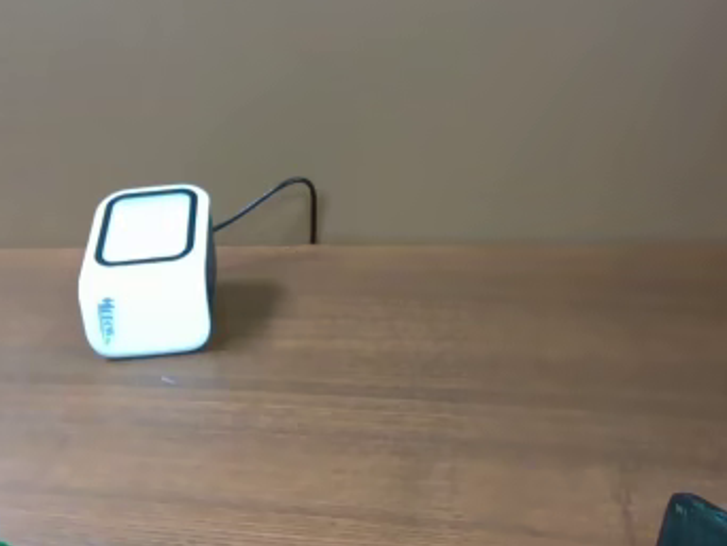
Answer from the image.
Determine the physical width of the white rounded-square barcode scanner at (145, 285). Use cm. Roughly is fine. Answer: 9 centimetres
How far is the white rounded-square barcode scanner at (145, 285) from me, looking through this camera, in cm? Roughly is fine. Answer: 48 centimetres
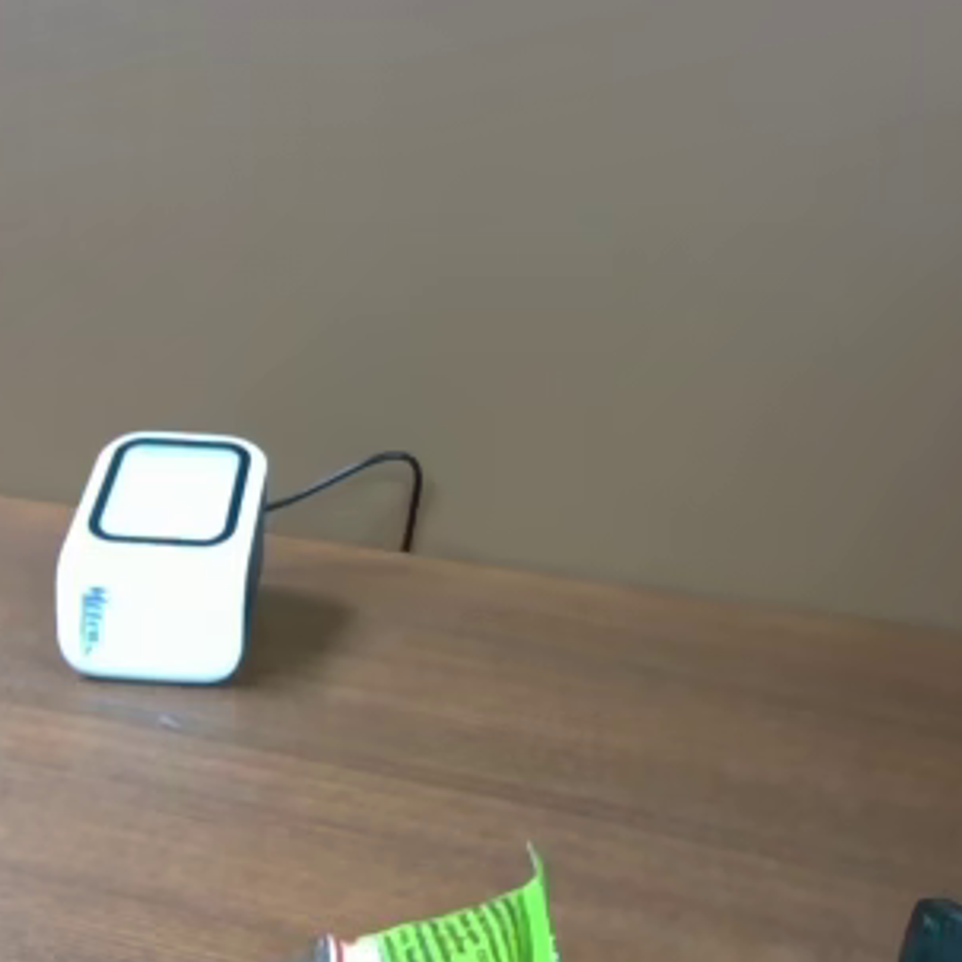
How far is the white rounded-square barcode scanner at (160, 560) from me, looking through this camera, in cm? Roughly is fine. Answer: 48 centimetres
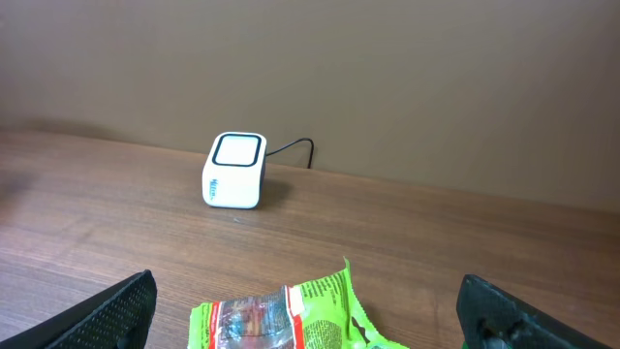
How far is the white rounded-square barcode scanner at (233, 171) from me, looking through this camera, in cm? Roughly is fine. Answer: 48 centimetres
